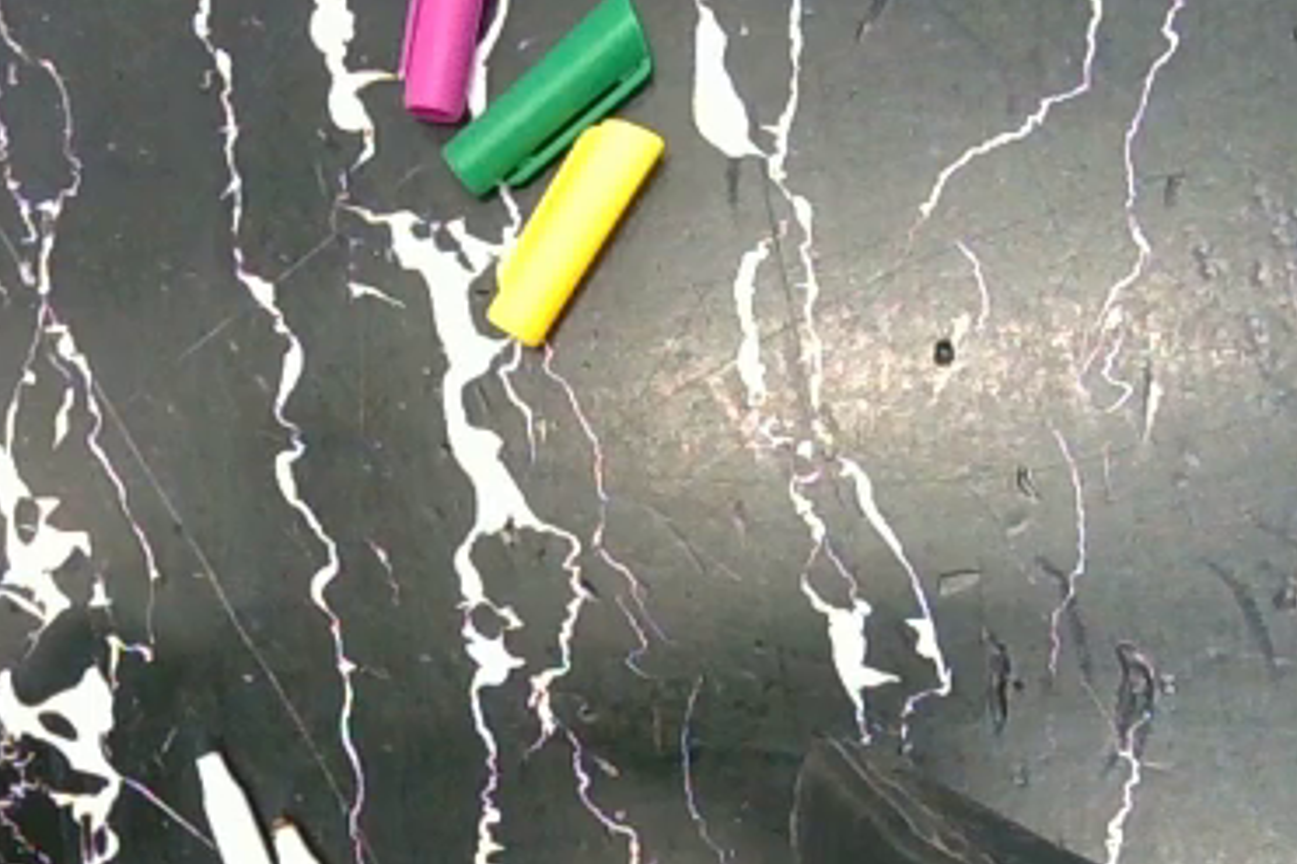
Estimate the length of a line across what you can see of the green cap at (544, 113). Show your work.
Physical size ≈ 4.0 cm
Opposite edges: (465, 186), (641, 26)
Size in the image = sqrt((641 - 465)^2 + (186 - 26)^2) = 238 px
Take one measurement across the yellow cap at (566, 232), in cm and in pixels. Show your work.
Physical size ≈ 4.0 cm
Opposite edges: (506, 329), (632, 127)
Size in the image = sqrt((632 - 506)^2 + (329 - 127)^2) = 238 px
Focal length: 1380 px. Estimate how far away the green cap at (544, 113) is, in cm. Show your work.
Depth = focal length * physical size / size in the image = 1380 * 4.0 / 238 = 23.2 cm
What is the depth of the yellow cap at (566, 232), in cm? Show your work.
Depth = focal length * physical size / size in the image = 1380 * 4.0 / 238 = 23.2 cm
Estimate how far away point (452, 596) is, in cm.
26.0
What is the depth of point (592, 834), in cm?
25.5
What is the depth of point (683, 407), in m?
0.246
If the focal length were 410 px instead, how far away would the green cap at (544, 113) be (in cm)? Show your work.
Depth = focal length * physical size / size in the image = 410 * 4.0 / 238 = 6.9 cm
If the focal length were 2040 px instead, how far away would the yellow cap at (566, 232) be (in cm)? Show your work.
Depth = focal length * physical size / size in the image = 2040 * 4.0 / 238 = 34.3 cm
